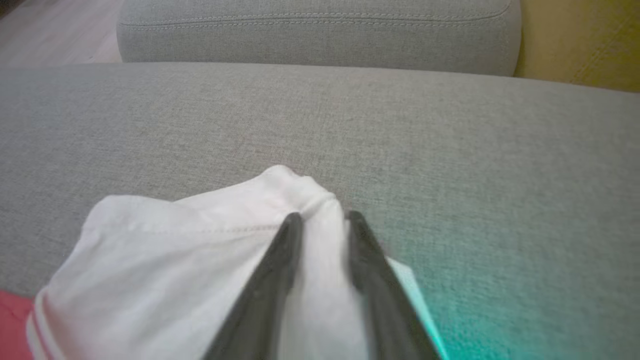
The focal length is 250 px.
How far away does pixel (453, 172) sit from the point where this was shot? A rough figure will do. 11 cm
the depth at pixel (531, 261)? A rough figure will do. 9 cm
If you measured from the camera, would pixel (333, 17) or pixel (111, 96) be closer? pixel (111, 96)
